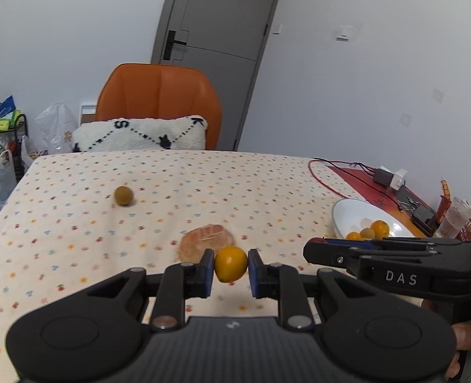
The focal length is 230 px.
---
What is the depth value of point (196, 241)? Roughly 24.1 cm.
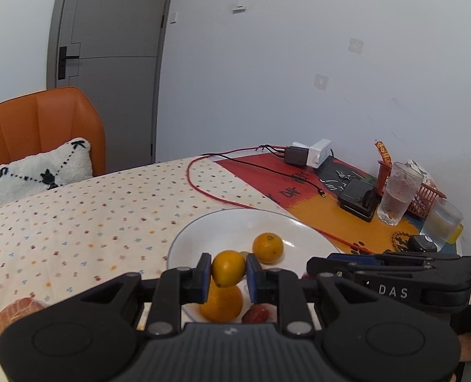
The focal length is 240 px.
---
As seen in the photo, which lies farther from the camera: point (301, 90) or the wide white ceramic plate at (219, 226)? Point (301, 90) is deeper.
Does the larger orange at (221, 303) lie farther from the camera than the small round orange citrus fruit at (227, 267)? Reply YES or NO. YES
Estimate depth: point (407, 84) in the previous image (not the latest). 72.5 cm.
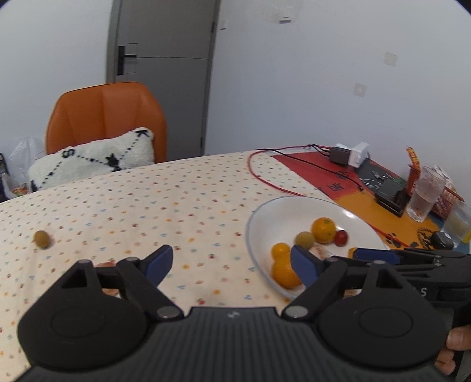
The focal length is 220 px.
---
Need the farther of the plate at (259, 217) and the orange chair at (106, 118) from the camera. The orange chair lies farther out.
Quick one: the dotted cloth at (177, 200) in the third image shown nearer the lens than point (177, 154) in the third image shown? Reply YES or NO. YES
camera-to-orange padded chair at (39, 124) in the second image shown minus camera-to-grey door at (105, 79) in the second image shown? Close to -80.0 cm.
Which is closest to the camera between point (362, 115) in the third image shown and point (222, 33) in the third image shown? Should be point (362, 115) in the third image shown.
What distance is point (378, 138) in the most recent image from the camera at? About 71.0 cm from the camera.
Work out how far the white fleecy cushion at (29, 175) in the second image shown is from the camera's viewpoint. The camera is 49.9 cm from the white fleecy cushion at (29, 175) in the second image shown.
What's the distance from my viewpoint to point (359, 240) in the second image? Point (359, 240) in the second image sits about 37.5 cm away.
